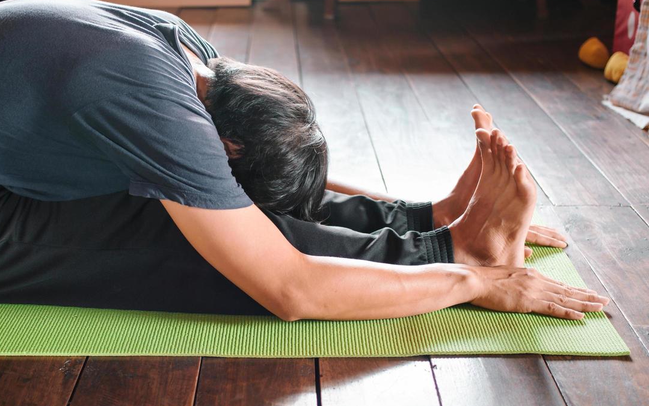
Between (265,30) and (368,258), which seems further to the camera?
(265,30)

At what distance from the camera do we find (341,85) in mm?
3087

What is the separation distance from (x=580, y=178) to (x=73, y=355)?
4.79ft

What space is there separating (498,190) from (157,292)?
68cm

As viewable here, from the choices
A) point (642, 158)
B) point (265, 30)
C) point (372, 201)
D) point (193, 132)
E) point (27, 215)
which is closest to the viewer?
point (193, 132)

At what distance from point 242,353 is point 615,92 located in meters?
2.02

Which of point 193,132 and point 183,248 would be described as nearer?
point 193,132

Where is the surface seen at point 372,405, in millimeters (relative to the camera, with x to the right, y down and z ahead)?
(73, 311, 1238)

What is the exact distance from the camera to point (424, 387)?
1.29 meters

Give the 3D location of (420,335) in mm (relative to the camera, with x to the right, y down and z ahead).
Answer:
(168, 234, 1422)

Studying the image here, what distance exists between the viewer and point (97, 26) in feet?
3.97

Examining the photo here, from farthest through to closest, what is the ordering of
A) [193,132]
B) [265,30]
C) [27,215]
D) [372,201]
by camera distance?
[265,30] → [372,201] → [27,215] → [193,132]

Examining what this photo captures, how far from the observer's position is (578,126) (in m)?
2.65

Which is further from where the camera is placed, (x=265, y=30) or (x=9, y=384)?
(x=265, y=30)

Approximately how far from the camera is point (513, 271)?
1.53 metres

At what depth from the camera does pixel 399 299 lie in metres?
1.42

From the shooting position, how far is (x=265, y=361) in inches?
52.5

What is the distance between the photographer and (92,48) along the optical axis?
117 centimetres

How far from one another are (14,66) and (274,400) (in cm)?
65

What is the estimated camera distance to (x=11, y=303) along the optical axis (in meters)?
1.46

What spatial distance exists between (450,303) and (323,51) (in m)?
2.29

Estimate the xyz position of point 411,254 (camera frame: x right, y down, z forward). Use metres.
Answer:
(0.17, 0.10, 1.55)

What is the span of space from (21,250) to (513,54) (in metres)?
2.66
